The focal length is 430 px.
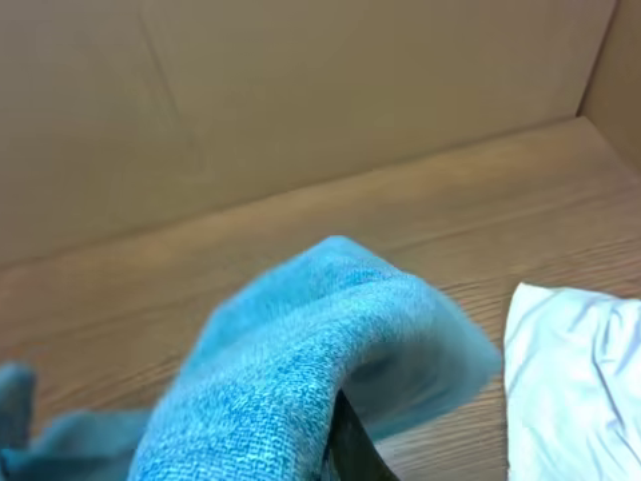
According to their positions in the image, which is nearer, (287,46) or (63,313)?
(287,46)

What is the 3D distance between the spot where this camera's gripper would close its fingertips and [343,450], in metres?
0.035

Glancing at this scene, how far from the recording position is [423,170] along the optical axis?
2.514 ft

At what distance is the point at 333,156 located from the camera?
743 mm

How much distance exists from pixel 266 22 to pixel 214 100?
0.430 feet

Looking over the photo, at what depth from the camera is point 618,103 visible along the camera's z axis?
0.705 meters

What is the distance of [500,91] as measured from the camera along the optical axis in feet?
2.356

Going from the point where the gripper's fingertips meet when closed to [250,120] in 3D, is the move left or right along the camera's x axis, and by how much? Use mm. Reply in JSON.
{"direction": "left", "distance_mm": 102}

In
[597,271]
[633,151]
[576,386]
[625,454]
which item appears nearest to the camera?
[625,454]

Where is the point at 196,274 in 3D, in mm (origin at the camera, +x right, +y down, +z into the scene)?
(-204, 56, 709)

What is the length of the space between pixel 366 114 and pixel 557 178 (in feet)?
1.082

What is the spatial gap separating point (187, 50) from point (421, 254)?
0.437m

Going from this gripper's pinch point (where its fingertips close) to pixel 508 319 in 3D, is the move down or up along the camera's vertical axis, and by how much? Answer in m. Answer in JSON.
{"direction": "down", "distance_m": 0.072}

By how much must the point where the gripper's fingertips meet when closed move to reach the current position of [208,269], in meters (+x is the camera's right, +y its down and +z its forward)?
(-0.181, 0.013, 0.616)

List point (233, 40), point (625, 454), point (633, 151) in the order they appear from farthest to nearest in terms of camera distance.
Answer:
point (633, 151) > point (233, 40) > point (625, 454)

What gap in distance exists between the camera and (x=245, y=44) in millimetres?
559

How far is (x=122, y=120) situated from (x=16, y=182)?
0.658 ft

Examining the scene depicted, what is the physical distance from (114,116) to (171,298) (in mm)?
287

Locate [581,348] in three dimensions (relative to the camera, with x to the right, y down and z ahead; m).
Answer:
(0.309, 0.127, 0.522)

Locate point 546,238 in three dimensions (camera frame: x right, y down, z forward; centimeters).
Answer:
(33.8, -0.3, 65.7)

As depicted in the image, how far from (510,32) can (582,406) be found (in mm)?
512

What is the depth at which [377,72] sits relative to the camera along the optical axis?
638 millimetres

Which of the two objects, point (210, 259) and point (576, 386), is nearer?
point (576, 386)

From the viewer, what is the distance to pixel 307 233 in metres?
0.723

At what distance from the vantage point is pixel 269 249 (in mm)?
717

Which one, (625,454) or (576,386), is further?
(576,386)

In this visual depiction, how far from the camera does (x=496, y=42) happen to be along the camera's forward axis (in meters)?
0.647
